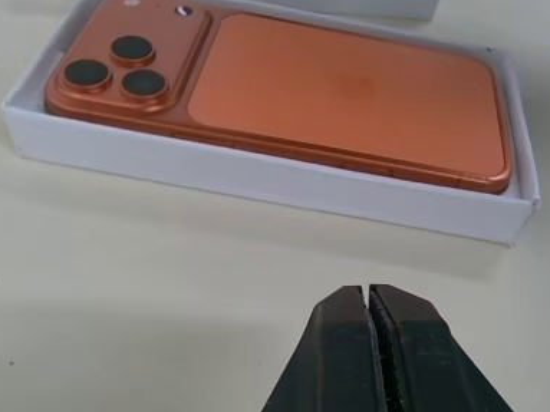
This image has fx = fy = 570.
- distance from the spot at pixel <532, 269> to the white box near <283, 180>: 3.6 inches
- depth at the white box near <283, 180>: 7.4 inches
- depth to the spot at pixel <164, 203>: 7.8 inches
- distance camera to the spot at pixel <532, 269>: 7.5 inches
